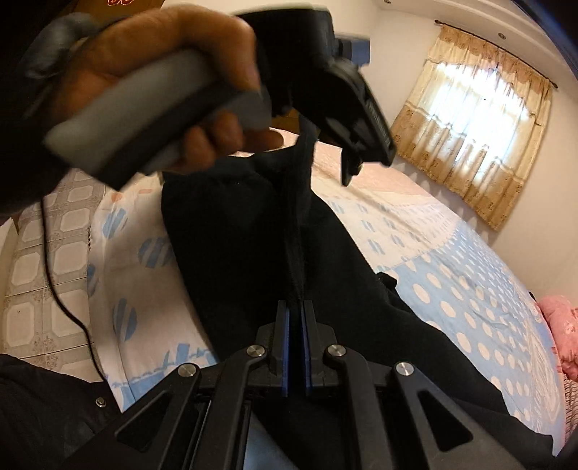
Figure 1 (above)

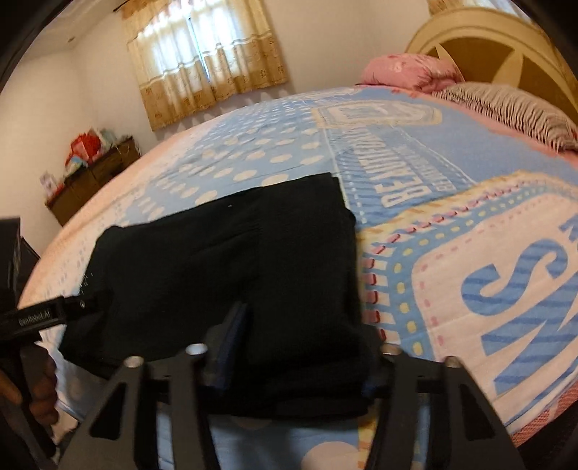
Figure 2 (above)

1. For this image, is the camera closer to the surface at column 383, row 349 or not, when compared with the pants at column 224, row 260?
Yes
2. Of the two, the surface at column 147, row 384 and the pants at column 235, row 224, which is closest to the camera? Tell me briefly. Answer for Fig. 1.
Closer: the surface at column 147, row 384
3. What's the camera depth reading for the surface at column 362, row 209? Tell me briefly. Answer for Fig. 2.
About 16.9 cm from the camera.
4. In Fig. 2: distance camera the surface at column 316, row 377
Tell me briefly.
Somewhere near 7.8 cm.
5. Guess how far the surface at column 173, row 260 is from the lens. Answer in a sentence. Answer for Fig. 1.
Its depth is about 14.4 cm.
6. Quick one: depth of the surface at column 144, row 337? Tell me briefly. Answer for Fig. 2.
About 10.6 cm from the camera.
